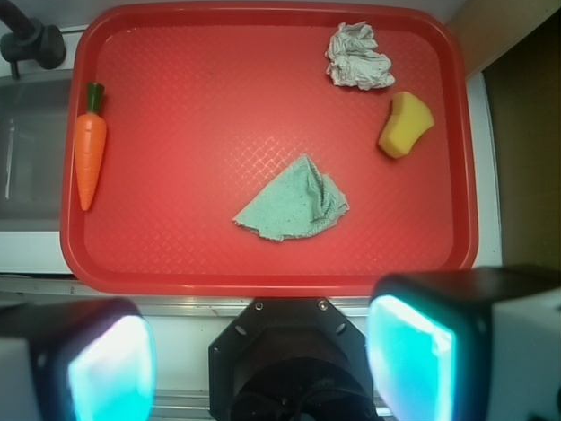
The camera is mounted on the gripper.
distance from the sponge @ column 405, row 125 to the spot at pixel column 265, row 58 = 16.1 centimeters
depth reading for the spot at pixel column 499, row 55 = 26.9 centimeters
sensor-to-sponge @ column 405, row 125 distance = 28.7 centimeters
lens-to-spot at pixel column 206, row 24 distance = 31.4 centimeters
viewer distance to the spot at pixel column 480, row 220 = 31.6 centimeters
